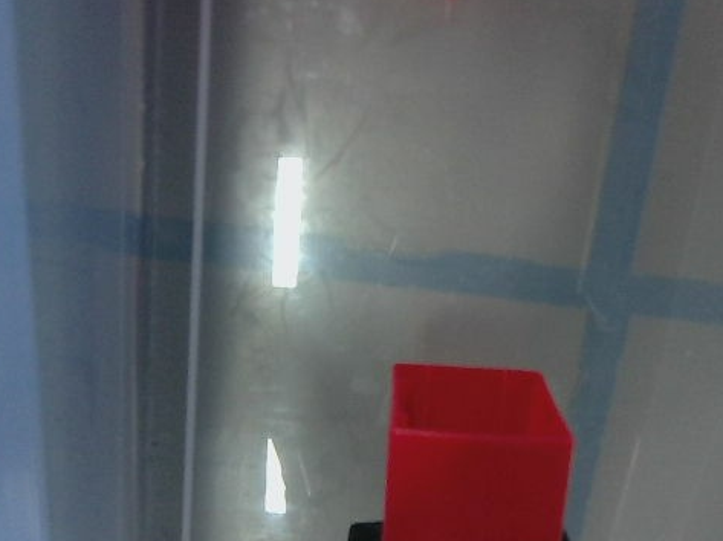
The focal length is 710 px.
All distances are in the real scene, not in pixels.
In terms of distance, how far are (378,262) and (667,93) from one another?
73 millimetres

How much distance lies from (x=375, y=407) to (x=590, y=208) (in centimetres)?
7.0

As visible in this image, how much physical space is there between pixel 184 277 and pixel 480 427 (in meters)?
0.077

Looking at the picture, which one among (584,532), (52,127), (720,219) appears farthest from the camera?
(584,532)

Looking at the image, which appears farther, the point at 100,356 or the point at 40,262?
the point at 100,356

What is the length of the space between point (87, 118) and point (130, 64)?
17 mm

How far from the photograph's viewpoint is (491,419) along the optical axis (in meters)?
0.144

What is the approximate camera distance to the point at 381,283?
0.166 metres

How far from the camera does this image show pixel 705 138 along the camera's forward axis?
0.152 m

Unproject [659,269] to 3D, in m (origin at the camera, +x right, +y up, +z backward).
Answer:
(0.069, 0.000, -0.160)

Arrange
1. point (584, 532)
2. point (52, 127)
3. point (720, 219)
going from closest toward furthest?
point (52, 127)
point (720, 219)
point (584, 532)

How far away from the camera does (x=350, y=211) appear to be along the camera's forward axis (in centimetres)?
16.3

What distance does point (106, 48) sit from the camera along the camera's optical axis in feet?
0.479

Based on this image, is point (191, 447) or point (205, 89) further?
point (191, 447)

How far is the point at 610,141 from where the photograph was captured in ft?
0.506

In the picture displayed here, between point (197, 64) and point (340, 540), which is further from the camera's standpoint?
point (340, 540)

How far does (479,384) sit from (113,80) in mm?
98

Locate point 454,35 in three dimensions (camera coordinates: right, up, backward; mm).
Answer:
(20, 49, -152)

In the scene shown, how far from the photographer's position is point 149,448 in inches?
7.10

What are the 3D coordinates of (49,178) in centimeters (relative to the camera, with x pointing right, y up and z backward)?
(-5.8, 1.7, -13.6)

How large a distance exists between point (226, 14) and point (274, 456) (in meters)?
0.104

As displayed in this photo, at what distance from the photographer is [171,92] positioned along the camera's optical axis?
15.9 centimetres

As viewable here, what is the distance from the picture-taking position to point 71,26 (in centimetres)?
13.4
